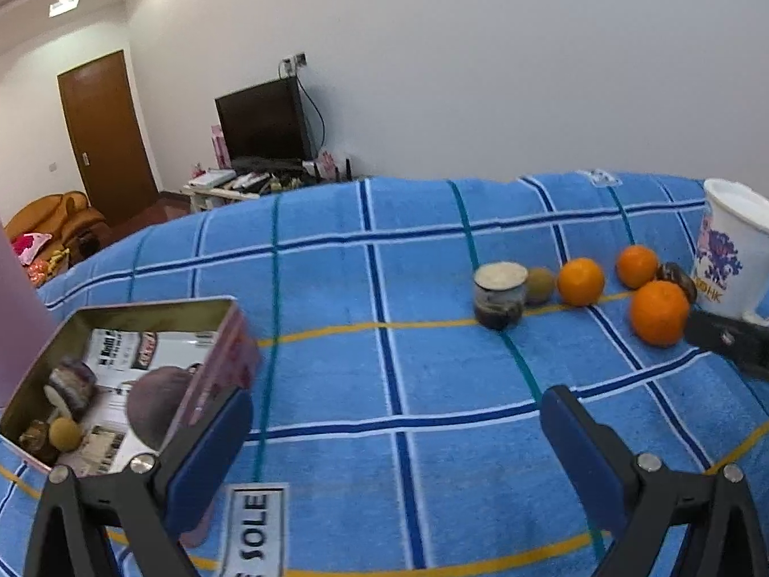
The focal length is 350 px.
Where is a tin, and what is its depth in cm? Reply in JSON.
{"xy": [223, 304], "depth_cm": 21.4}
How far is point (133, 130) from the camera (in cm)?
295.6
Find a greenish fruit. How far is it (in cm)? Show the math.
Position in the image: (540, 284)
Edge pixels: (540, 267), (540, 304)
Size in the image = 304 - 267 = 37 px
Physical size ≈ 2.7 cm
Distance from the camera = focal length * physical size / size in the image = 350 * 2.7 / 37 = 25.5 cm
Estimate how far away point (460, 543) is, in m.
0.117
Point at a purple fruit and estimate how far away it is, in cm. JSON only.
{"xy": [157, 404], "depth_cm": 14.4}
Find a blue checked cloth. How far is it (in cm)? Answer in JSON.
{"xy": [405, 470], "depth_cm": 15.0}
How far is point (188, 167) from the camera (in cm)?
276.1
